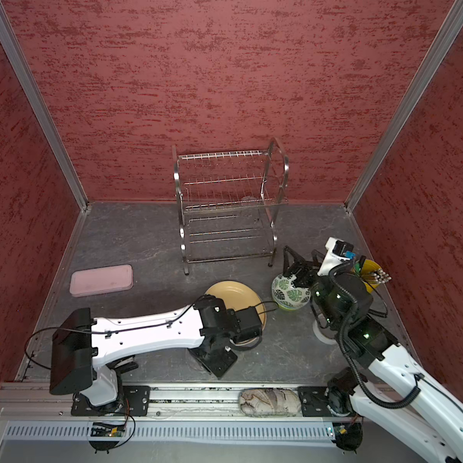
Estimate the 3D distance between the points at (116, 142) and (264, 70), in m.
0.566
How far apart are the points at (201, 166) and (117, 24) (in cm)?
51.9
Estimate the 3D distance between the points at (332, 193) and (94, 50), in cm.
103.6
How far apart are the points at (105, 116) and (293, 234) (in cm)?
83.3
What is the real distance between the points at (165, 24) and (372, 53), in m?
0.591
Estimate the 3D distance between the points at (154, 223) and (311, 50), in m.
0.793
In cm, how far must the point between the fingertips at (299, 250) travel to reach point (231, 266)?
33.9
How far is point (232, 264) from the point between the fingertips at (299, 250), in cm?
34.3
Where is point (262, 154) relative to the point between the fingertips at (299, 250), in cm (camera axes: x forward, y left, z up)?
19.4, 5.9, 30.7
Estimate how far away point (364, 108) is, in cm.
93.2
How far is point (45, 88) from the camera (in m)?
0.888
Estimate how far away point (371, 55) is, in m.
0.808
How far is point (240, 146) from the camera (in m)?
1.041
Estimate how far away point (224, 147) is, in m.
1.036
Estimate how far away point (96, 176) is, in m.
1.163
